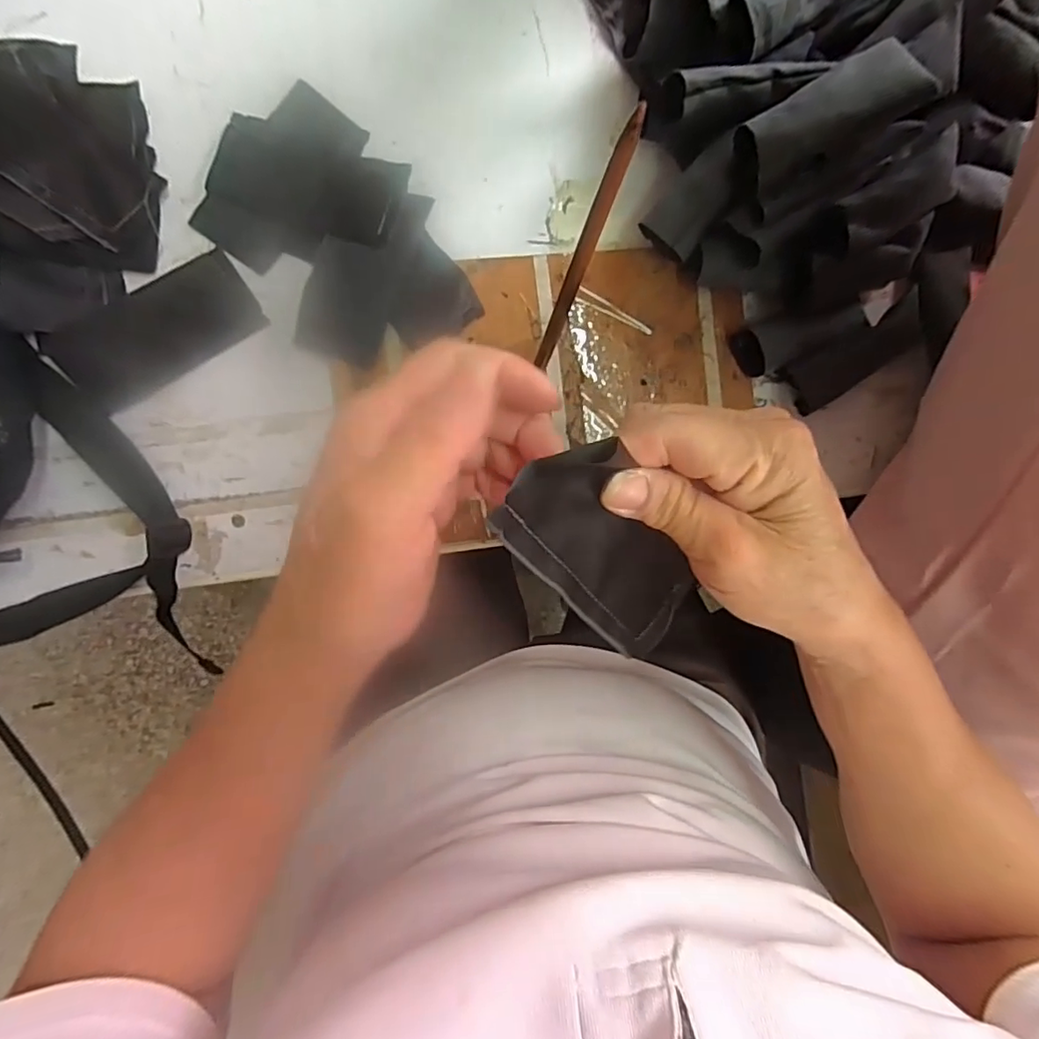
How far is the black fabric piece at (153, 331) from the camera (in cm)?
34.0
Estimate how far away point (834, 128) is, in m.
0.292
